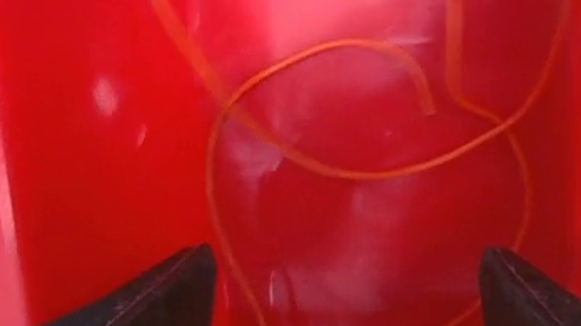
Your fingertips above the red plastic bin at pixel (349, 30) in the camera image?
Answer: No.
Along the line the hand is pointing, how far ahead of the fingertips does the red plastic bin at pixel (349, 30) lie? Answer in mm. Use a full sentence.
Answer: Along the gripper's pointing direction, the red plastic bin at pixel (349, 30) lies ahead of the fingertips by 55 mm.
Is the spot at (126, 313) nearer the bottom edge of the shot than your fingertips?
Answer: Yes.
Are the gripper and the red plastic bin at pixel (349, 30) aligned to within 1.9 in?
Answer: Yes
